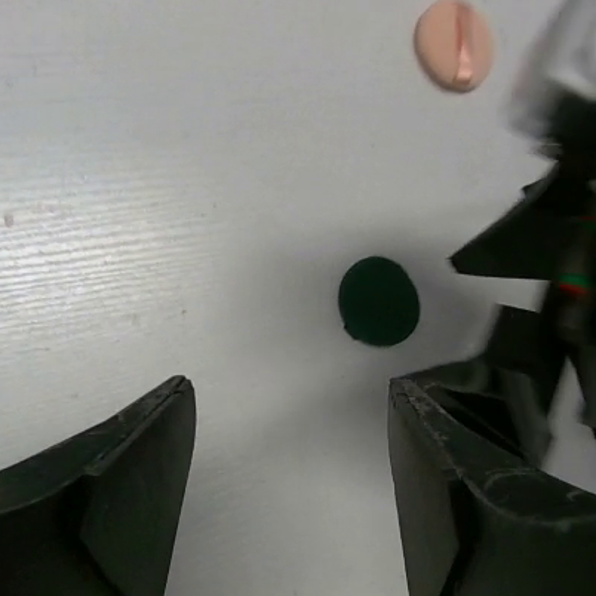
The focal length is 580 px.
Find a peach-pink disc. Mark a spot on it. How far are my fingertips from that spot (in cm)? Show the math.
Where the fingertips would meet: pixel (289, 391), depth ≈ 14.9 cm
Peach-pink disc: pixel (451, 34), depth ≈ 37.0 cm
Ahead = object depth - fingertip depth = 37.0 - 14.9 = 22.1 cm
Right of the fingertips ≈ 9.6 cm
Down from the fingertips ≈ -20.3 cm
Distance = √(ahead² + right² + down²) = √(22.1² + 9.6² + (-20.3)²) = 31.5 cm
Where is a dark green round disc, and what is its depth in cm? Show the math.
Pixel: (378, 304)
Edges: (378, 257), (378, 346)
Size in the image = 346 - 257 = 89 px
Physical size ≈ 5.2 cm
Depth = focal length · physical size / size in the image = 580 · 5.2 / 89 = 33.9 cm
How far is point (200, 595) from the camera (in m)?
0.286
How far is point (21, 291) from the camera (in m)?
0.262
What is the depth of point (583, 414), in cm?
24.5
